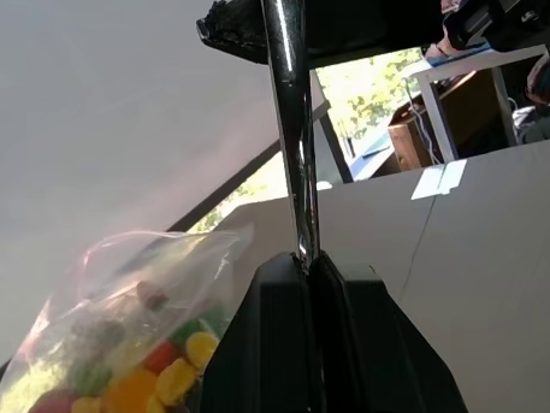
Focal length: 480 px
(1) Which is closest to the camera between the spot at pixel (x=94, y=369) and the slim shiny silver metal spoon at (x=284, y=88)?
Solution: slim shiny silver metal spoon at (x=284, y=88)
(2) At what distance from the camera does the spot at pixel (x=398, y=245) appear, in millimetres? Just the number.
Solution: 510
(3) Depth to the spot at pixel (x=217, y=307), please. I need it in millimetres. Just the number.
Solution: 438
(4) Of the spot at pixel (x=355, y=361) and the spot at pixel (x=67, y=405), which is a longer way from the camera?
Solution: spot at pixel (x=67, y=405)
(5) depth from camera for the spot at pixel (x=306, y=224)
I need it in millimetres. Just the number.
Solution: 89
